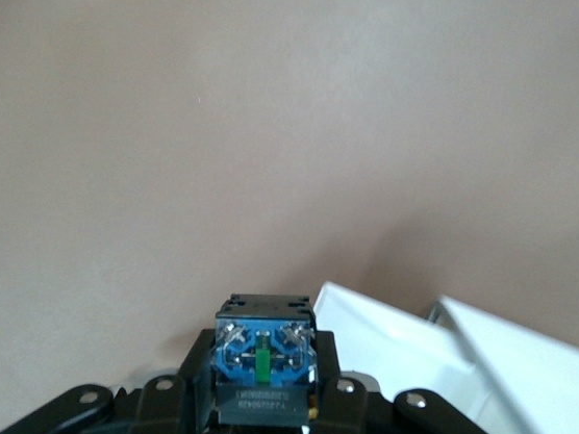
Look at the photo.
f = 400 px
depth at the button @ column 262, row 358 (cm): 13.5
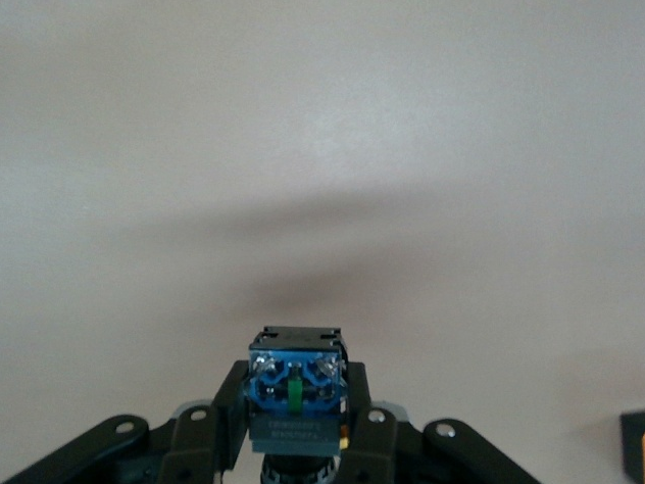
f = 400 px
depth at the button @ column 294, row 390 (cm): 13.5
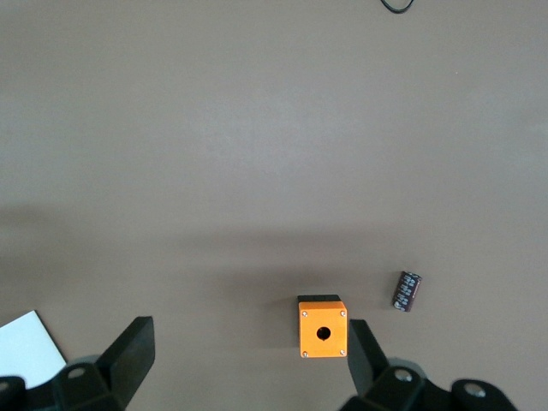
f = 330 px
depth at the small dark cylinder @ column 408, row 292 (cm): 54.5
